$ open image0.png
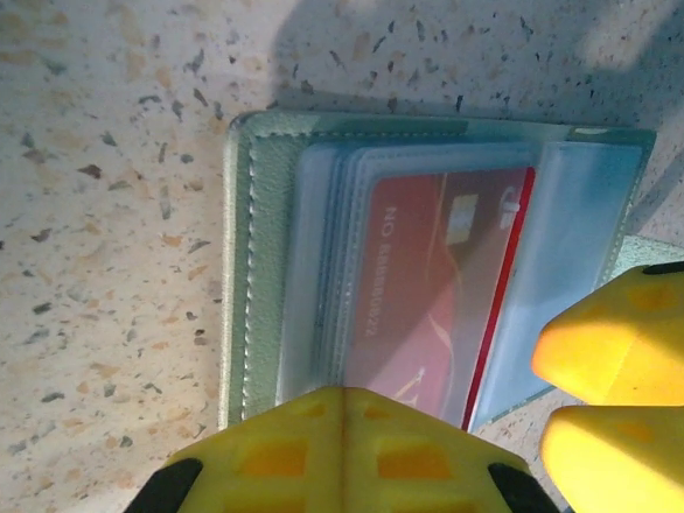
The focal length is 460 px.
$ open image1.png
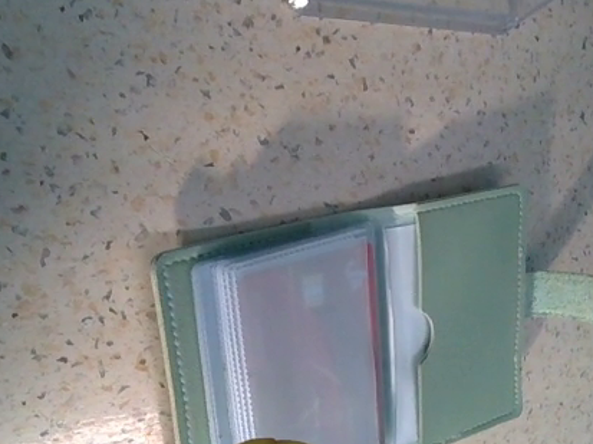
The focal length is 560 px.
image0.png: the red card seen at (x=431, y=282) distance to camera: 10.1 cm.
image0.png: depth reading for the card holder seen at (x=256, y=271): 8.0 cm.
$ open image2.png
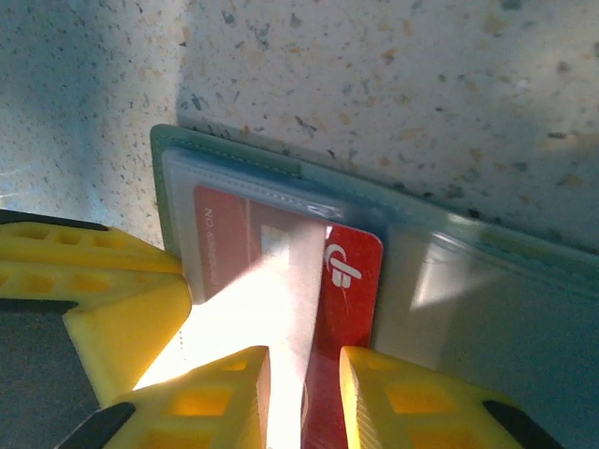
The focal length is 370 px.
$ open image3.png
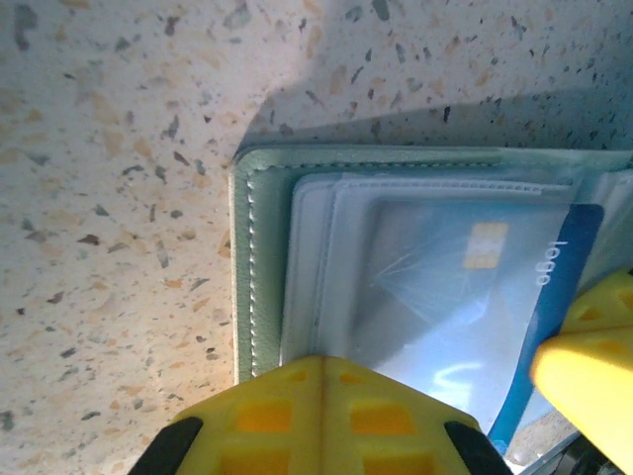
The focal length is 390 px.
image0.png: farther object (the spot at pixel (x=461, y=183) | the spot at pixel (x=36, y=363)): The spot at pixel (x=461, y=183).
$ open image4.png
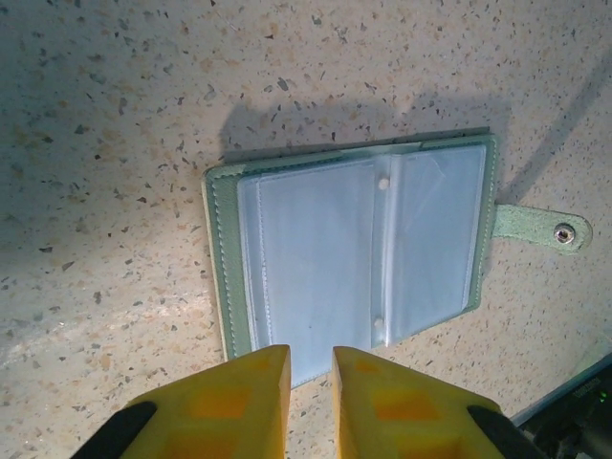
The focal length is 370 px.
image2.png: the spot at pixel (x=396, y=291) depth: 8.1 cm.
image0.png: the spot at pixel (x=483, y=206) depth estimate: 10.4 cm.
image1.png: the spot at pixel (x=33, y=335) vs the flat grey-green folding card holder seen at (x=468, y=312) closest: The spot at pixel (x=33, y=335).
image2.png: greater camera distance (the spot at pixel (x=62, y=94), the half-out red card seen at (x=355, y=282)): The spot at pixel (x=62, y=94).
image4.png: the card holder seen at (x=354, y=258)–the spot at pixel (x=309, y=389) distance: 7.2 cm.
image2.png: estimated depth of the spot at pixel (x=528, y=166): 6.2 cm.
